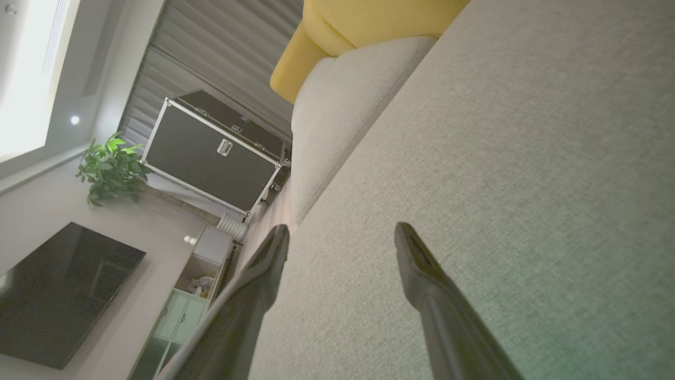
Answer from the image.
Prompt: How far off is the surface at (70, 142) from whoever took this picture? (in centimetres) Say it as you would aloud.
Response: three hundred two centimetres

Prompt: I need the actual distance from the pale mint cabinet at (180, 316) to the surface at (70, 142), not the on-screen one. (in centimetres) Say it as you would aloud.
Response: two hundred seventy-five centimetres

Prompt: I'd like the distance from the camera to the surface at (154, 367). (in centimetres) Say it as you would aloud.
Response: one hundred ninety-seven centimetres

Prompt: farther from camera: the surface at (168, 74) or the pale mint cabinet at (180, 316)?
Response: the surface at (168, 74)

